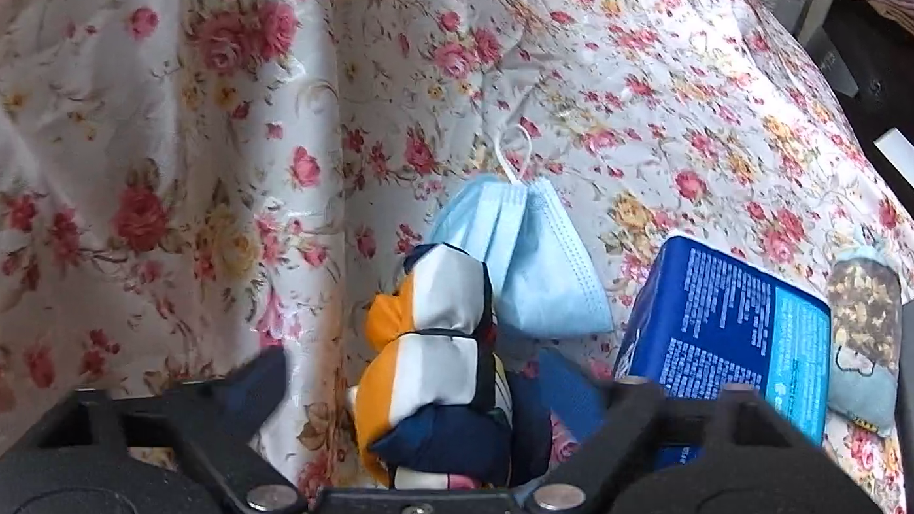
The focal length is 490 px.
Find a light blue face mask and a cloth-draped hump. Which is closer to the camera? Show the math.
Light blue face mask: pixel (531, 265), depth ≈ 19.9 cm
Cloth-draped hump: pixel (152, 76), depth ≈ 15.1 cm
Comparison: 15.1 < 19.9
Answer: cloth-draped hump
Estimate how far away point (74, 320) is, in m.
0.131
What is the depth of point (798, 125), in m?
0.312
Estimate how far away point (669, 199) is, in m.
0.273
